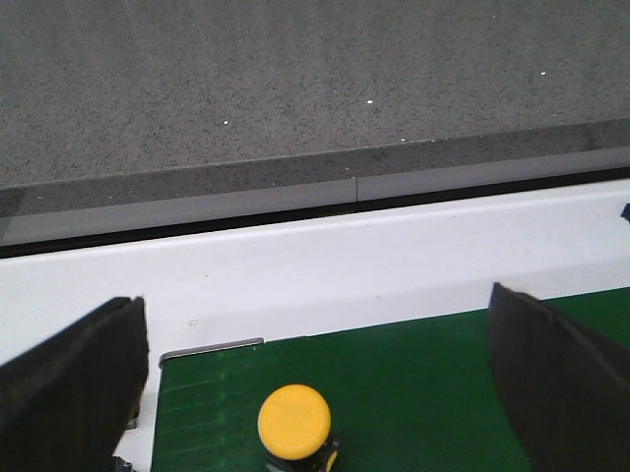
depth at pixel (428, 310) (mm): 451
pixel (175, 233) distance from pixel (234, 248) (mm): 77
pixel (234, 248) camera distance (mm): 521
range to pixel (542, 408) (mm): 82
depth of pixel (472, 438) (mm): 308
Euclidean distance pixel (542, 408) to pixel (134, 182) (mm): 458
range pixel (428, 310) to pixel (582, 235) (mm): 188
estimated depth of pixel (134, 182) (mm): 479
